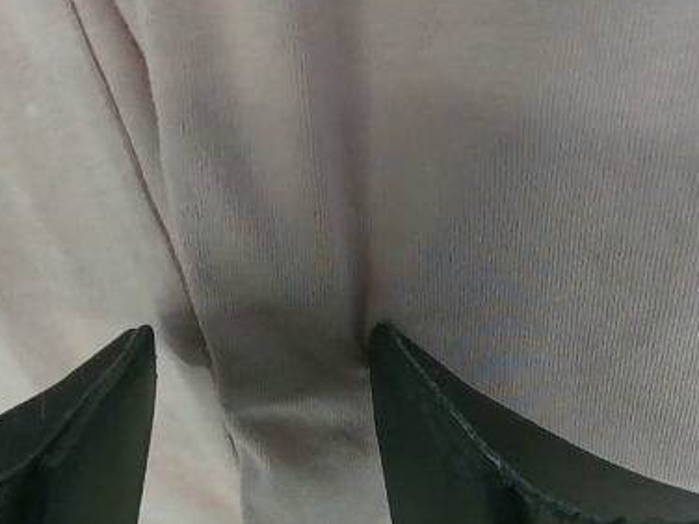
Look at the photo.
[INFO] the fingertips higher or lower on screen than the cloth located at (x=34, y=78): lower
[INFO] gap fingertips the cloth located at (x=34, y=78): 7 centimeters
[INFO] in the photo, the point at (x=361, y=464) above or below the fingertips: below
